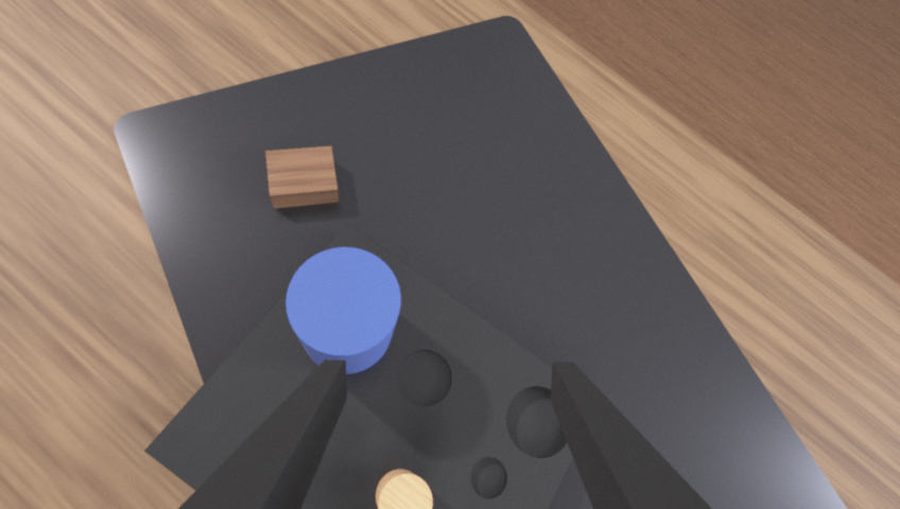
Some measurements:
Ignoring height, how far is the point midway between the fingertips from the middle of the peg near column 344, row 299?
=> 2.3 inches.
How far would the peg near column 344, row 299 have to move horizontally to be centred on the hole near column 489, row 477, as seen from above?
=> 4.6 inches.
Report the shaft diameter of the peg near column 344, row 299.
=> 2.1 inches.
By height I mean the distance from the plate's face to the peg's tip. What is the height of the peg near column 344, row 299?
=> 2.6 inches.
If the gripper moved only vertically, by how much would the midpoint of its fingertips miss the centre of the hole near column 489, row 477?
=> 2.4 inches.
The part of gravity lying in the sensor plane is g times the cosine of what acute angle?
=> 66 deg.
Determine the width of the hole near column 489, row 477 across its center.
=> 0.8 inches.
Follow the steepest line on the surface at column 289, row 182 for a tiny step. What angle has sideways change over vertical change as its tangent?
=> 90 deg.
